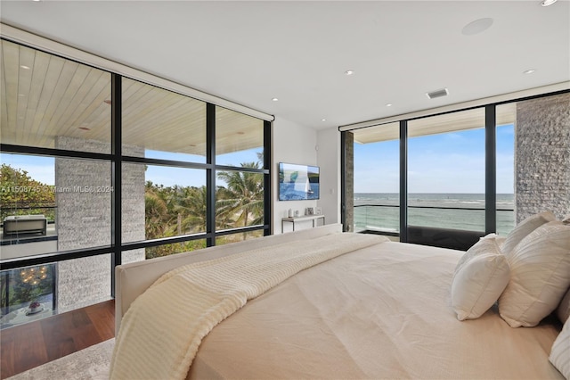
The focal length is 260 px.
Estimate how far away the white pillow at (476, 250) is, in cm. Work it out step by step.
Edges: (454, 275), (503, 238)
Real size: about 34.6 cm
Apparent size = sqrt((503 - 454)^2 + (275 - 238)^2) = 61 px
Depth = focal length * real size / apparent size = 260 * 34.6 / 61 = 147.5 cm
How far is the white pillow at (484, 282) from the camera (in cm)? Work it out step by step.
Edges: (505, 257), (453, 310)
Real size: about 31.2 cm
Apparent size = sqrt((505 - 453)^2 + (310 - 257)^2) = 74 px
Depth = focal length * real size / apparent size = 260 * 31.2 / 74 = 109.6 cm
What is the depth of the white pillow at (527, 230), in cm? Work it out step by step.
Edges: (501, 250), (551, 212)
Real size: about 36.1 cm
Apparent size = sqrt((551 - 501)^2 + (250 - 212)^2) = 63 px
Depth = focal length * real size / apparent size = 260 * 36.1 / 63 = 149.0 cm
